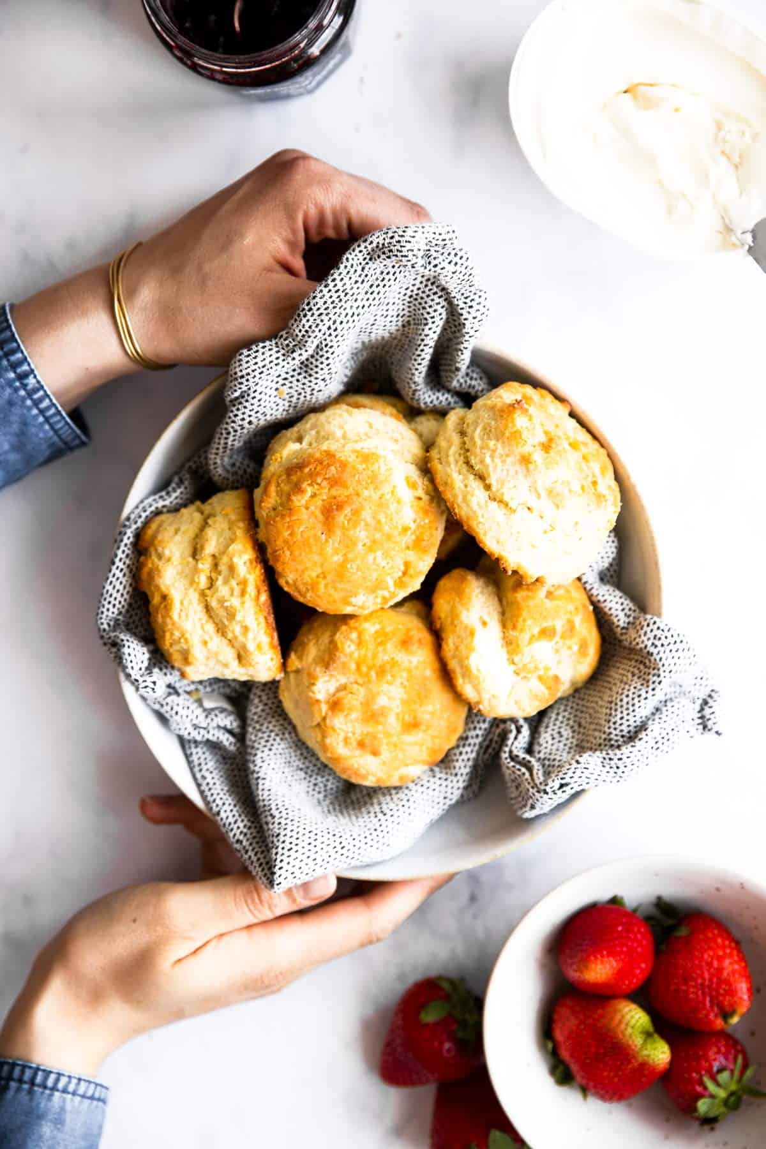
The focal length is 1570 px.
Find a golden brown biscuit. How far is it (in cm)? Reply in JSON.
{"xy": [349, 510], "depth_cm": 63.1}
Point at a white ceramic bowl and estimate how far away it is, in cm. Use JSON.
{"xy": [488, 809], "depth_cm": 70.1}
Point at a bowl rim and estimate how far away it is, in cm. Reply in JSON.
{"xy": [645, 549], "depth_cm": 67.3}
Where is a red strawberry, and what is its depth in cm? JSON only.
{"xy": [698, 973], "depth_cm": 71.8}
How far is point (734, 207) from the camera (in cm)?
72.0
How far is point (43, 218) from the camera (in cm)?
75.6
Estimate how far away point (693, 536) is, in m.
0.755
